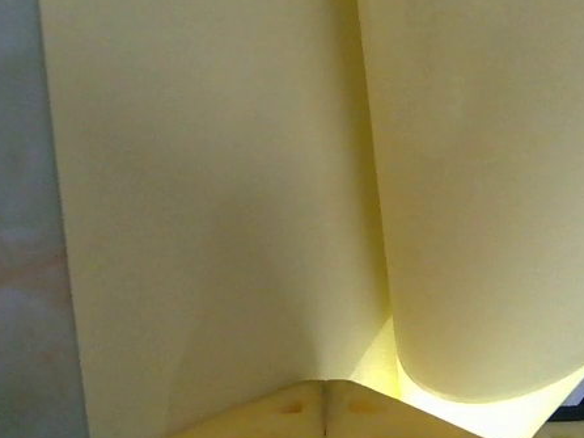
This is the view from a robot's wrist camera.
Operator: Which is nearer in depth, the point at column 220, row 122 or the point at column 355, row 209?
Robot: point at column 220, row 122
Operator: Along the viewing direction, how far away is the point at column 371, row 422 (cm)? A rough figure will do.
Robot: 7
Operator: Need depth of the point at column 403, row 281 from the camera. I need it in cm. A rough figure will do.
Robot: 9
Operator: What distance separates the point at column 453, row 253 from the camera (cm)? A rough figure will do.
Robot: 9
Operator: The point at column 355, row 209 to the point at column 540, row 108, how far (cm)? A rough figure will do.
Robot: 3
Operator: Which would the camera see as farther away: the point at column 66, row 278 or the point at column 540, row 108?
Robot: point at column 540, row 108
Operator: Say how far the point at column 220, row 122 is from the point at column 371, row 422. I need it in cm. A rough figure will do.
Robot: 5
